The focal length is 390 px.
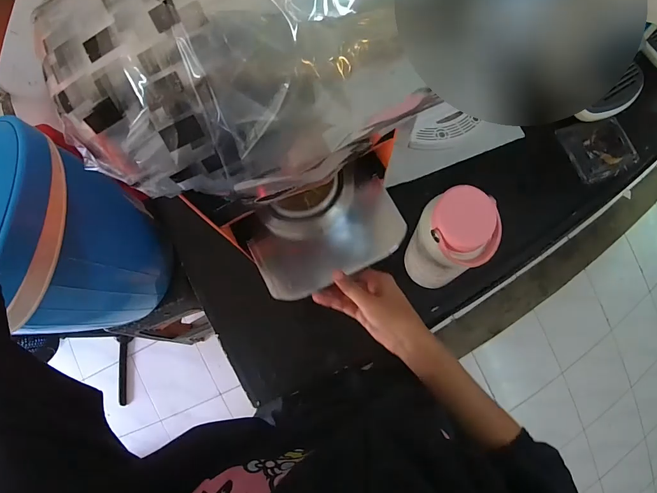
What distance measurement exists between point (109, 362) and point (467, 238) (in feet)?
5.153

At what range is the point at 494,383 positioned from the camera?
133.2cm

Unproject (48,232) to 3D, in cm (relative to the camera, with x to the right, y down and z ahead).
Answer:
(-36.0, -1.8, 41.0)

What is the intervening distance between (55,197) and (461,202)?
1.636 feet

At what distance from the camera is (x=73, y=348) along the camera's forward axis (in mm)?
1448

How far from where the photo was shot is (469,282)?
0.632m

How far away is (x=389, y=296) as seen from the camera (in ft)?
1.360

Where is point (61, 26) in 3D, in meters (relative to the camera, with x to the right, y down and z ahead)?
(-0.101, -0.087, 0.107)

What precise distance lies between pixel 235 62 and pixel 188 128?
0.099 ft

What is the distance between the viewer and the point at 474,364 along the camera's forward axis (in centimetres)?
136.0

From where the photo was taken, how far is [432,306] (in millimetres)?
607

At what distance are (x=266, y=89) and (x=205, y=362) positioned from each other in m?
1.479

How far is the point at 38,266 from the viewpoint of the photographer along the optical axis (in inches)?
15.78

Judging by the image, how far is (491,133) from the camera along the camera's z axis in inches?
26.04

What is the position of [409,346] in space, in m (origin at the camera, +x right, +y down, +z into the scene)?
(0.087, 0.104, 0.396)

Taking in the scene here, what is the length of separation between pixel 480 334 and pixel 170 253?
1.118m

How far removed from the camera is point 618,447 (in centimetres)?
122.0
